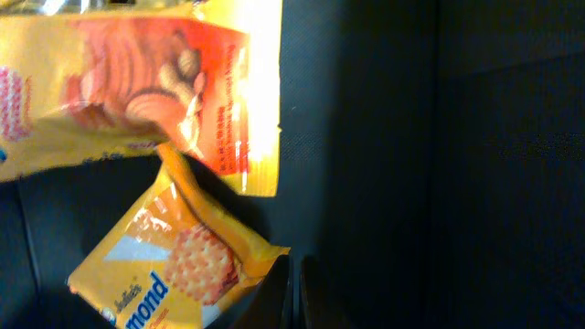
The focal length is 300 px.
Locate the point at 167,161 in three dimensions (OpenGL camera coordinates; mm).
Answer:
(-42, 1, -97)

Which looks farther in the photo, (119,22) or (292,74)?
(292,74)

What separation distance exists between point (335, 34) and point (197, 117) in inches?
2.27

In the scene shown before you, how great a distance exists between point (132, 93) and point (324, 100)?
64 millimetres

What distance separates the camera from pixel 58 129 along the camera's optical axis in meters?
0.092

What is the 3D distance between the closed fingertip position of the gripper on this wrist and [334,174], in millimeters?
40

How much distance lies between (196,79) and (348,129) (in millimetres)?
57

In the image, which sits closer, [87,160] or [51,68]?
[51,68]

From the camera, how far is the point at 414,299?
122 mm

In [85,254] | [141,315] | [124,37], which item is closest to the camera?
[124,37]

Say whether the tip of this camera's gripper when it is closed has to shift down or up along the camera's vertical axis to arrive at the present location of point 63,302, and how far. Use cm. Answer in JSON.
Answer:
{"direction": "down", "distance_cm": 3.1}

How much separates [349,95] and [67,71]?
9.1 cm

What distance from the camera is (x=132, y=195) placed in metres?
0.123

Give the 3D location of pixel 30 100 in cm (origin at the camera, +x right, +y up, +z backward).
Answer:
(-8.0, 2.0, -8.9)

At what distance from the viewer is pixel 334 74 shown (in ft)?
0.360

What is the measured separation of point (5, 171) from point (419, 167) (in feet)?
0.491

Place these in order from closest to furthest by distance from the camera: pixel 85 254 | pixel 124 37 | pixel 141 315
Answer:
pixel 124 37
pixel 141 315
pixel 85 254

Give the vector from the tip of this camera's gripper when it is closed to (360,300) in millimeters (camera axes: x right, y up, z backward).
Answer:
(29, -24, -30)

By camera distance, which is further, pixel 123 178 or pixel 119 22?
pixel 123 178

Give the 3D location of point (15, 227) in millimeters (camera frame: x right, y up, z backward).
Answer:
(-123, -28, -130)

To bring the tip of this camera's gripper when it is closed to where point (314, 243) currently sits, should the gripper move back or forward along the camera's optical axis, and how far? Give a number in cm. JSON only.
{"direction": "forward", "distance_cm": 2.7}

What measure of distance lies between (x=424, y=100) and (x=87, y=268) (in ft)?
0.447

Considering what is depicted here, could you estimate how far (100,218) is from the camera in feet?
0.417

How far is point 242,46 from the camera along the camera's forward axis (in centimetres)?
9.0

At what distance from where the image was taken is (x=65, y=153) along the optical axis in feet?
0.342

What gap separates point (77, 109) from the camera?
0.087 metres

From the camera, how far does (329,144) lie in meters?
0.115
